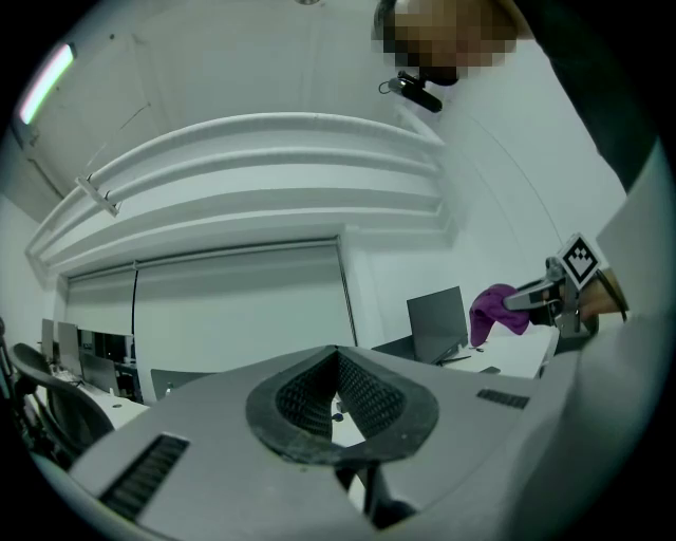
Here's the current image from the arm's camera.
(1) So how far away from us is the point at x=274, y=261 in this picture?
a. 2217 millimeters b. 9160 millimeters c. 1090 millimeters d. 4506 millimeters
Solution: c.
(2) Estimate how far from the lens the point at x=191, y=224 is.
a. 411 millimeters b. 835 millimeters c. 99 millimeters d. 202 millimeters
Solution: b.
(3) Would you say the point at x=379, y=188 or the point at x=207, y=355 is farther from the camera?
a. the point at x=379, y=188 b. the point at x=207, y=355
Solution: a.
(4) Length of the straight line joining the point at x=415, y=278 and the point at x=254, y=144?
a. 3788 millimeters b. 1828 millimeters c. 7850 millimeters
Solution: b.
